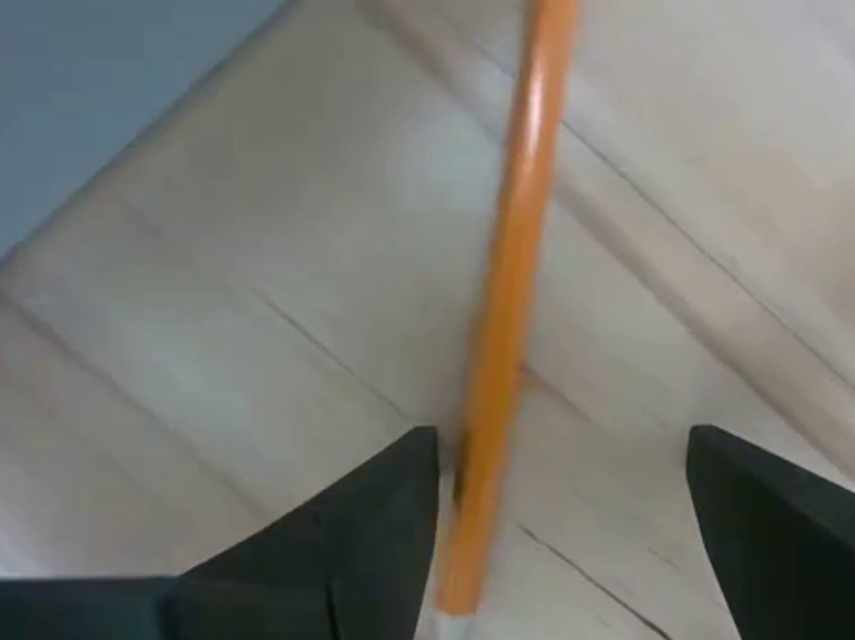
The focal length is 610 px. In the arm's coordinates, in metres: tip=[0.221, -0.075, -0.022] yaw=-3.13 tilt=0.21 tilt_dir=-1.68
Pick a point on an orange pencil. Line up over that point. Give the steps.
Orange pencil: pixel (494, 386)
Going straight down, the gripper lands at: (565, 446)
Gap right in the image ≈ -0.013 m
Gap up in the image ≈ 0.012 m
Image right, in the arm's axes = (cos(yaw), sin(yaw)) = (cos(-3.13), sin(-3.13)) = (-1.000, -0.012)
Image up, in the arm's axes = (-sin(yaw), cos(yaw)) = (0.012, -1.000)
Move = gap right × image right + gap up × image up = -0.013 × (-1.000, -0.012) + 0.012 × (0.012, -1.000) = (0.013, -0.012) m
Goal = tip + move = (0.221, -0.075) + (0.013, -0.012) = (0.234, -0.087) m
Length of the move = √(0.013² + (-0.012)²) = 0.018 m
Lined up already (within 0.02 m)? 0.018 < 0.02, so yes
